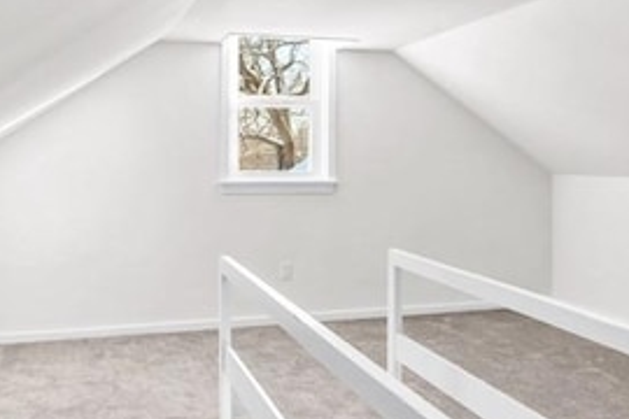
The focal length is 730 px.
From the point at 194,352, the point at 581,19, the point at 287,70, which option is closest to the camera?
the point at 581,19

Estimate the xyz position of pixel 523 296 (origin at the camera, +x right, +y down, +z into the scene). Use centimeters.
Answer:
(63, 25, 232)

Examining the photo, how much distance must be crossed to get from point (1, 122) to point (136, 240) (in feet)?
5.06

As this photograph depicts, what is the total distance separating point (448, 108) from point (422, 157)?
0.40 m

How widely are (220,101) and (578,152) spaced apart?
2.36 meters

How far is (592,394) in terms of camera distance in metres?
3.78

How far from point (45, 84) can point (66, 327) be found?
6.82 feet

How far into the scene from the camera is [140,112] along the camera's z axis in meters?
4.48

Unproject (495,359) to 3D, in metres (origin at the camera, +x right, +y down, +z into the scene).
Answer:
(0.99, 0.81, 4.27)

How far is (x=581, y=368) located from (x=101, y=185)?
2.93m

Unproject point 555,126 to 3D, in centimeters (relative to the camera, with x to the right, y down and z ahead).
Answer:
(150, -53, 463)

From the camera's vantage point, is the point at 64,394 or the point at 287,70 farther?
the point at 287,70

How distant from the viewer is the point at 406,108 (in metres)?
5.10

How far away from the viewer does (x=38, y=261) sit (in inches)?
172

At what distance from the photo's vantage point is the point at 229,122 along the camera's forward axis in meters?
4.73

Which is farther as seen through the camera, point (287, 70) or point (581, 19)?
point (287, 70)

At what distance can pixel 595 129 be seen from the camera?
14.2ft

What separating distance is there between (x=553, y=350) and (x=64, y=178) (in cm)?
308

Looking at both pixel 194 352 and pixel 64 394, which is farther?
pixel 194 352

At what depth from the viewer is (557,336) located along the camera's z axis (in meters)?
4.81

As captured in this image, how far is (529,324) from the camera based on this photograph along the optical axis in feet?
16.5

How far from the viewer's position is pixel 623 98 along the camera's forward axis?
380 cm

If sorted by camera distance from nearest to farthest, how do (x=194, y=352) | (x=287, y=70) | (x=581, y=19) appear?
(x=581, y=19) < (x=194, y=352) < (x=287, y=70)
